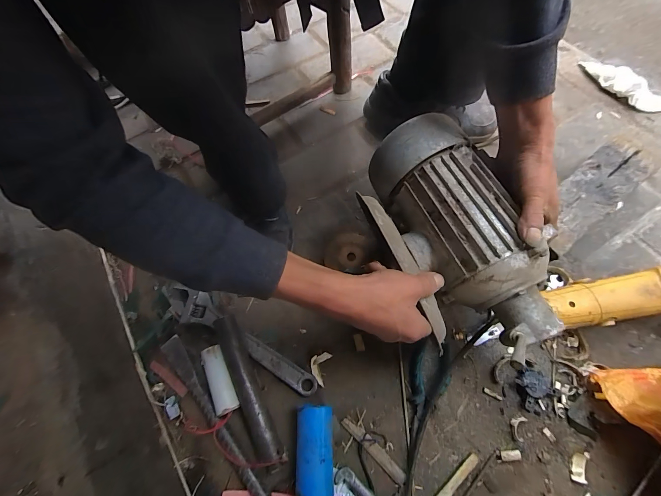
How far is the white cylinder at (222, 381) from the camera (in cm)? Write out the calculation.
Endpoints: (207, 347), (229, 413)
True size: about 10.4 cm
Apparent size = sqrt((229 - 207)^2 + (413 - 347)^2) = 70 px
Focal length: about 290 px
Depth = focal length * true size / apparent size = 290 * 10.4 / 70 = 43.1 cm
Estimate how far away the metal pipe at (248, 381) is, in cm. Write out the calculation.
Endpoints: (222, 316), (273, 463)
True size: about 23.2 cm
Apparent size = sqrt((273 - 222)^2 + (463 - 316)^2) = 156 px
Depth = focal length * true size / apparent size = 290 * 23.2 / 156 = 43.1 cm
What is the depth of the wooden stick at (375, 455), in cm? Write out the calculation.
Endpoints: (344, 418), (404, 482)
True size: about 12.3 cm
Apparent size = sqrt((404 - 344)^2 + (482 - 418)^2) = 88 px
Depth = focal length * true size / apparent size = 290 * 12.3 / 88 = 40.5 cm
